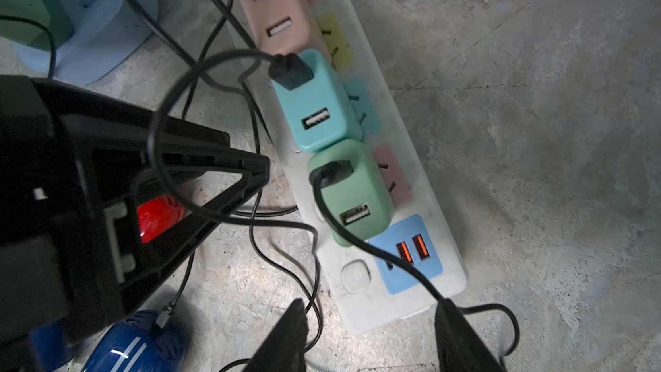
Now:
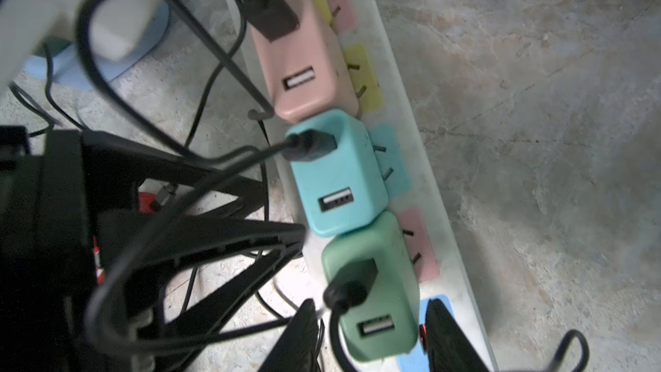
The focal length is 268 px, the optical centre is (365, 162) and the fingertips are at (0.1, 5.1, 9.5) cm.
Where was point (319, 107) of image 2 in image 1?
[297, 48]
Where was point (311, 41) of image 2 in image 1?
out of view
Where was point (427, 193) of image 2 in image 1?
[396, 131]
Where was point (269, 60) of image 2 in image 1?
[253, 14]
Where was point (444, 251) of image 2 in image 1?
[415, 177]
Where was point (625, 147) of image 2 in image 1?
[558, 83]
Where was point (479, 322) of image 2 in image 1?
[450, 235]
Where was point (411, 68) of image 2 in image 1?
[377, 36]
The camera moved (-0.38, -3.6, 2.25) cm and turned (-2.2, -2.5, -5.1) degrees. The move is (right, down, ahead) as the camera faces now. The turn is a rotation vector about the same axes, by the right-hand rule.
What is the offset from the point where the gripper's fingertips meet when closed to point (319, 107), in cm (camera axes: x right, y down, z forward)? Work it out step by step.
In image 1: (297, 48)
Lens distortion: small
With the camera's turn undone = (297, 48) rotated by (2.2, 2.5, 5.1) degrees = (319, 32)
Disparity in y = 32 - 107 = -75 px
Pixels from centre = 32 - 162 = -130 px
Depth = (focal length · move down - pixels from centre · move ahead) / disparity = (268 · (-3.6) - (-130) · 2.25) / (-75) = (-964.8 - (-292.5)) / (-75) = -672.3 / (-75) = 9.0 cm
Right of the camera = (x - centre x) · depth / focal length = (319 - 365) · 9.0 / 268 = -1.5 cm
Down from the camera = (y - centre y) · depth / focal length = (107 - 162) · 9.0 / 268 = -1.8 cm
Offset = (right, down, depth) - fingertips = (-1.5, -1.8, 9.0) - (0.1, 5.1, 9.5) = (-1.6, -6.9, -0.5) cm
Between the fingers? no
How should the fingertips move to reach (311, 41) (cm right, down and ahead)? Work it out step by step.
In image 1: out of view, so can't triangulate
Depth by eye ≈ 9.6 cm
Right of the camera ≈ -1.9 cm
Down from the camera ≈ -4.0 cm
Offset = (right, down, depth) - fingertips = (-1.9, -4.0, 9.6) - (0.1, 5.1, 9.5) = (-2.0, -9.1, 0.1) cm
Between the fingers? no
